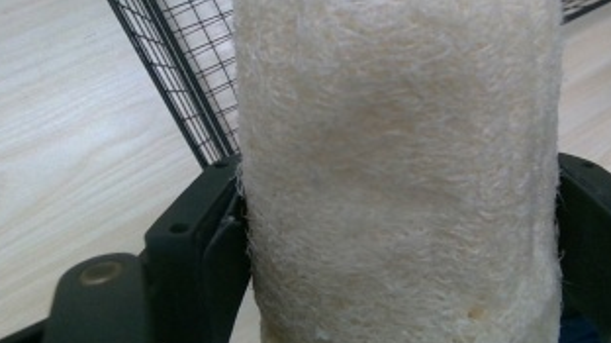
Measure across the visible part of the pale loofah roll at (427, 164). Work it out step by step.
Actual span ≈ 5.6 cm
Opposite edges: (243, 164), (555, 164)
Span in pixels = 555 − 243 = 312 px
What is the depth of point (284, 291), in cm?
7.6
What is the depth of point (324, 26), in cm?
6.1
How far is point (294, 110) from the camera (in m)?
0.067
